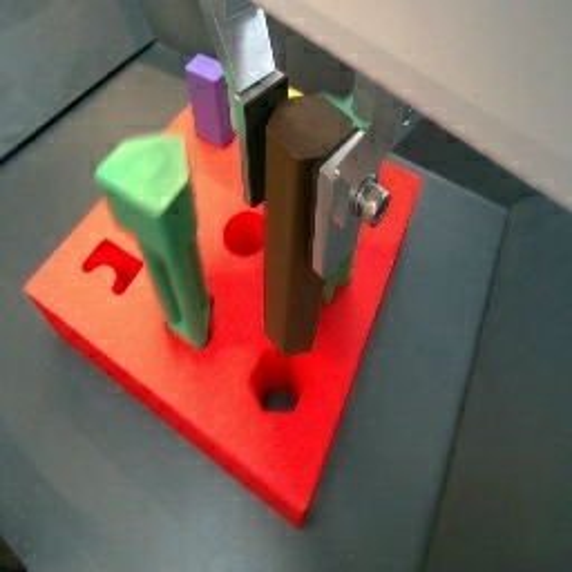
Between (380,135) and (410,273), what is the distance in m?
0.229

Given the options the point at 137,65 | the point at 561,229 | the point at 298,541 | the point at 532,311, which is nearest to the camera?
the point at 298,541

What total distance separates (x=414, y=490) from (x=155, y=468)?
0.592 ft

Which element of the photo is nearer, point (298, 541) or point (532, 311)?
point (298, 541)

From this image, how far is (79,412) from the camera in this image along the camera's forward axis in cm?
26.1

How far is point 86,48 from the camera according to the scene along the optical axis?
0.443 metres

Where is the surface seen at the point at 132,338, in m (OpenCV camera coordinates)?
(-0.098, 0.027, 0.233)

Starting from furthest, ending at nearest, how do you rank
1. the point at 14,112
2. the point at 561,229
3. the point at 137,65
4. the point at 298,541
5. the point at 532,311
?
the point at 137,65
the point at 14,112
the point at 561,229
the point at 532,311
the point at 298,541

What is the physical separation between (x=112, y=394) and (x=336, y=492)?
176 millimetres

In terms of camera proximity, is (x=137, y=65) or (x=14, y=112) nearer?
(x=14, y=112)

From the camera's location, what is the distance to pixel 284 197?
0.138 metres

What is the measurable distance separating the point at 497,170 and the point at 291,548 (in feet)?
1.060

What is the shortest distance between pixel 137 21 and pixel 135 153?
1.385 ft

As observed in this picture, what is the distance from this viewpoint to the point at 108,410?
262 millimetres

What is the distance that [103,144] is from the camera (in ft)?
1.317

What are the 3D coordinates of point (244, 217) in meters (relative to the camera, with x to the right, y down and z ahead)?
(-0.029, -0.042, 0.287)

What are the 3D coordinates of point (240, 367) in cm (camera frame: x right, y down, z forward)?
(-2.5, 3.9, 22.4)

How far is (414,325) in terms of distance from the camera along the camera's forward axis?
0.972 ft

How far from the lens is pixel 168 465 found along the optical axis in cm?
24.5

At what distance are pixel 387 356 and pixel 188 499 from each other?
17.0 centimetres

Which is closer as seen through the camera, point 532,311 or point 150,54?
point 532,311

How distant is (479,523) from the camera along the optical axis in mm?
205

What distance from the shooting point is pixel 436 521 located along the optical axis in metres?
0.229
